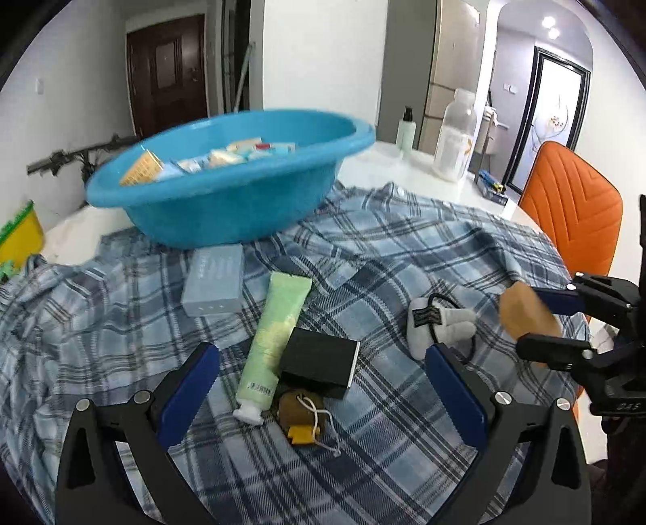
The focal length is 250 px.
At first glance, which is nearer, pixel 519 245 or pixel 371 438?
pixel 371 438

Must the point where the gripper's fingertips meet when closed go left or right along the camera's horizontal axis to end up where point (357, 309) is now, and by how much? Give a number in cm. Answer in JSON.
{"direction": "right", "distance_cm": 2.5}

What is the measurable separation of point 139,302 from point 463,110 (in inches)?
21.41

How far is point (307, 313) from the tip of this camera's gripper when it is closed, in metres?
0.06

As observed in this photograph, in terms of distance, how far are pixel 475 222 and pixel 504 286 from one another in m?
0.13

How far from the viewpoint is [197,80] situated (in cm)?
250.3

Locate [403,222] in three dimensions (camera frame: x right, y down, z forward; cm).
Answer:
(9.4, -5.8, 27.2)

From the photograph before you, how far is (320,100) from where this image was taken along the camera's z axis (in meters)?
1.38

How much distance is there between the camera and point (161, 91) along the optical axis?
7.591 feet

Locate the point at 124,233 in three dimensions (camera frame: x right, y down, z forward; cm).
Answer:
(-26.9, -5.3, 25.4)

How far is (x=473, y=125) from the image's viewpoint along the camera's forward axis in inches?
13.06

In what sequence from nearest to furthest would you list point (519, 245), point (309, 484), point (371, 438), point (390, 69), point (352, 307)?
point (309, 484) < point (371, 438) < point (352, 307) < point (519, 245) < point (390, 69)

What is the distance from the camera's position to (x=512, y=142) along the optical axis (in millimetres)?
2060

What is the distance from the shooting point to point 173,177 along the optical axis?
0.13m

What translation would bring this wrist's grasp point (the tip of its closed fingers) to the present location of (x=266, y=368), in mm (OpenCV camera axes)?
(-33, 22, 5)

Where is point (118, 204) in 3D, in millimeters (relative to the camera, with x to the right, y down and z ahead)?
(-140, -47, 122)

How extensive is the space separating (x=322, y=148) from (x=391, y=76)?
1867mm

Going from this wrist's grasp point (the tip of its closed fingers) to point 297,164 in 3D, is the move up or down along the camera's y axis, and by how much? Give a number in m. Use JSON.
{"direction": "up", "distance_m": 0.104}

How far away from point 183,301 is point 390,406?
0.543 feet

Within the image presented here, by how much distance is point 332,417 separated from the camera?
13.3 centimetres

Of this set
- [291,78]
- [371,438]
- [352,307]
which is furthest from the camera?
[291,78]

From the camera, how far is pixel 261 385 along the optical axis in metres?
0.13

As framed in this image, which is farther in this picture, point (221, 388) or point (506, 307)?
point (221, 388)

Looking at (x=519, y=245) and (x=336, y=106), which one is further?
(x=336, y=106)

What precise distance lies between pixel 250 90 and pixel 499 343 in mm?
1897

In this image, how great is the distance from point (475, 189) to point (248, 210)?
1.453 ft

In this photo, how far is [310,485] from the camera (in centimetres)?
10.0
